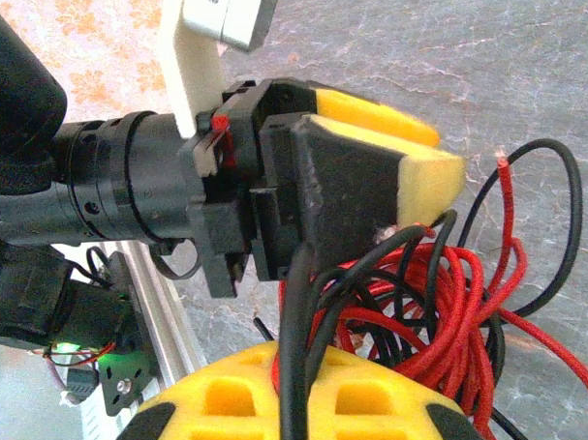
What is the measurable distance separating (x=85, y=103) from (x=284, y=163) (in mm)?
571

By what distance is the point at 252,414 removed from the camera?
2.92 inches

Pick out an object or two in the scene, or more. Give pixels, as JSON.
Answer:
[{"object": "cables", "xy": [450, 309]}]

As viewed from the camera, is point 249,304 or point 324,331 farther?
point 249,304

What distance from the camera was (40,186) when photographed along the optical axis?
0.151m

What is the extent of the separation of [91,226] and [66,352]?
31.3 centimetres

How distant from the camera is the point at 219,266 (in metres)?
0.135

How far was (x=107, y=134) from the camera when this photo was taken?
0.517ft

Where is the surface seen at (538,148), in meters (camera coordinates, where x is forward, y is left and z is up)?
(0.225, -0.148, 0.043)

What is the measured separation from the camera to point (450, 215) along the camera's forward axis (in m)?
0.138

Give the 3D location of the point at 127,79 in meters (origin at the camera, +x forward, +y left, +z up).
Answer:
(0.589, 0.259, 0.219)

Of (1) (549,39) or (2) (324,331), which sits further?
(1) (549,39)

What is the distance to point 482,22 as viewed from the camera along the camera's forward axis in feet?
0.954

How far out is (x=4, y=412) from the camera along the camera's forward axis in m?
0.497

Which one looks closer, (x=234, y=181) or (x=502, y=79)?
(x=234, y=181)

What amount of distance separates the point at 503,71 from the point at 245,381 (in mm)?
282

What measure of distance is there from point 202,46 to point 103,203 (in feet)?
0.243

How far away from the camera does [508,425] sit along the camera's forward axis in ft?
0.540
